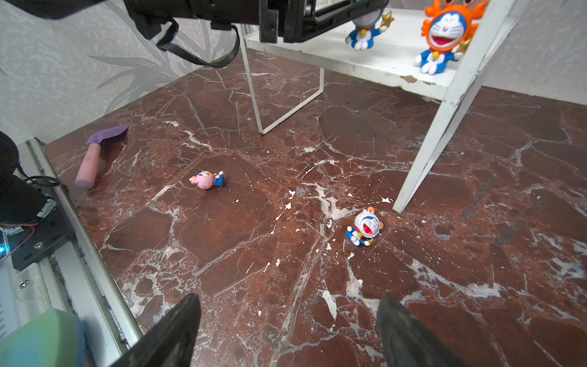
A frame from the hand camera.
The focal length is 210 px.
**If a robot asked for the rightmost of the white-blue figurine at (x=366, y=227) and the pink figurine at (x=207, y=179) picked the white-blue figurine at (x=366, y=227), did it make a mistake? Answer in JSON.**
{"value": "no"}

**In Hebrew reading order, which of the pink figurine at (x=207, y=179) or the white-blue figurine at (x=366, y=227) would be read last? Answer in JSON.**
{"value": "the pink figurine"}

